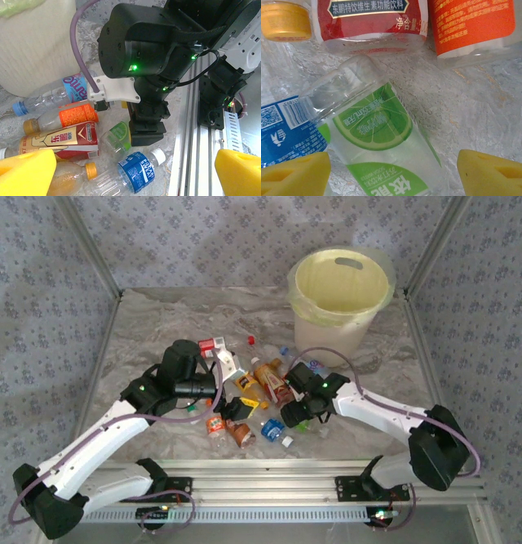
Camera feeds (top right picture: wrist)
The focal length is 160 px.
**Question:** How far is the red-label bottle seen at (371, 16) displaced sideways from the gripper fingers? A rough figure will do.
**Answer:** left by 0.01 meters

